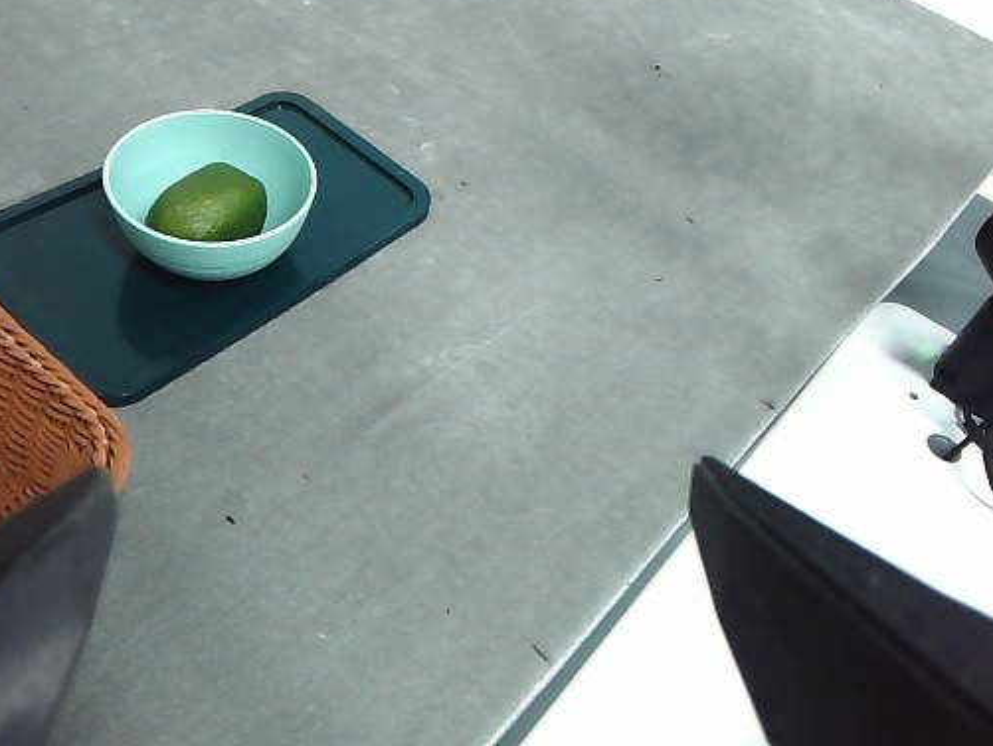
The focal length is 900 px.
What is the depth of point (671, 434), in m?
0.508
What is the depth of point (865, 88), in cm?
80.3
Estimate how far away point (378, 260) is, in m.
0.568
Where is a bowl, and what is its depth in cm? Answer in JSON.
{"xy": [161, 151], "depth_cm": 54.5}
